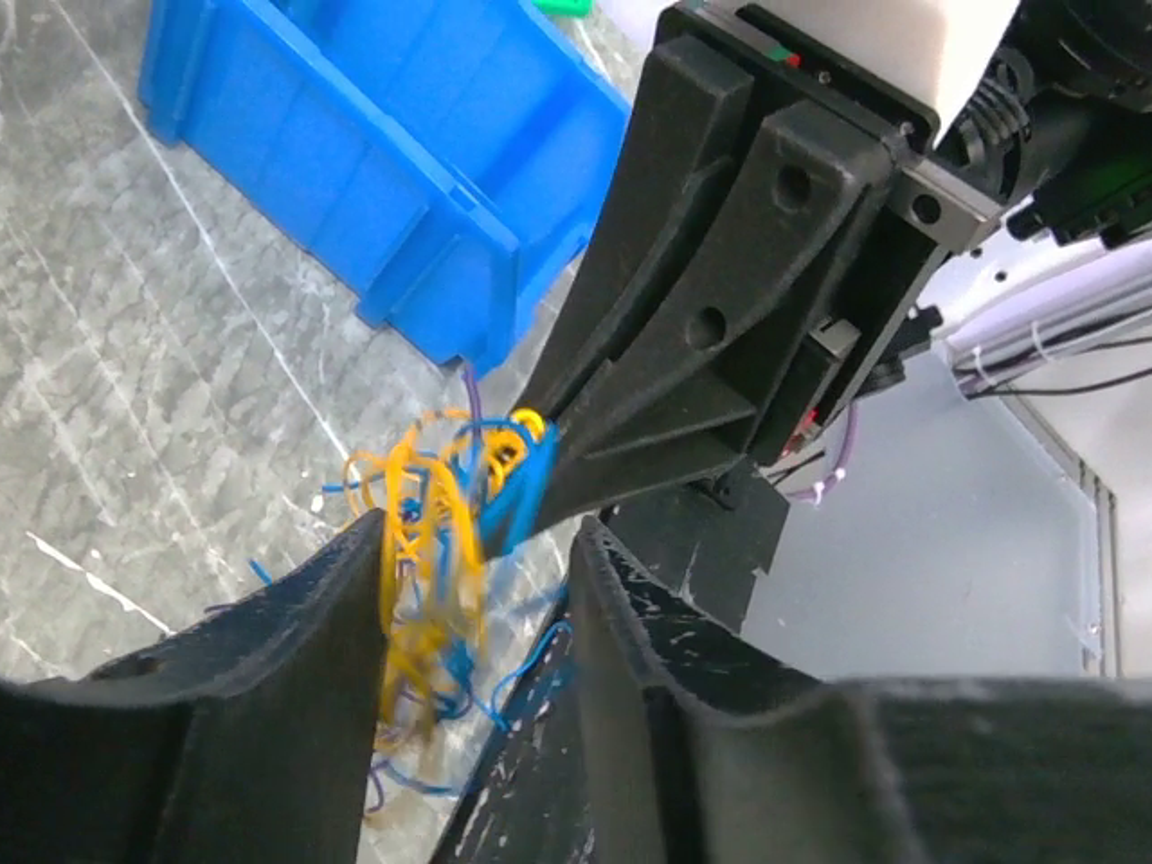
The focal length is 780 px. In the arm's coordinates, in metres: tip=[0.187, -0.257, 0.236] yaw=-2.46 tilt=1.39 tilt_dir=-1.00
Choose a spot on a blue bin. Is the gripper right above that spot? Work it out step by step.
Blue bin: pixel (429, 202)
Where the gripper would land: (223, 686)
Error right in the picture ≈ 0.031 m
Error up in the picture ≈ 0.192 m
Picture right, in the arm's axes = (cos(yaw), sin(yaw)) = (cos(-2.46), sin(-2.46)) = (-0.777, -0.630)
Picture up, in the arm's axes = (-sin(yaw), cos(yaw)) = (0.630, -0.777)
Move = error right × picture right + error up × picture up = 0.031 × (-0.777, -0.630) + 0.192 × (0.630, -0.777) = (0.097, -0.169) m
New position = tip + move = (0.187, -0.257) + (0.097, -0.169) = (0.284, -0.426) m
Distance to move = √(0.097² + (-0.169)²) = 0.195 m
Lined up (within 0.02 m)? 0.195 ≥ 0.02, so no
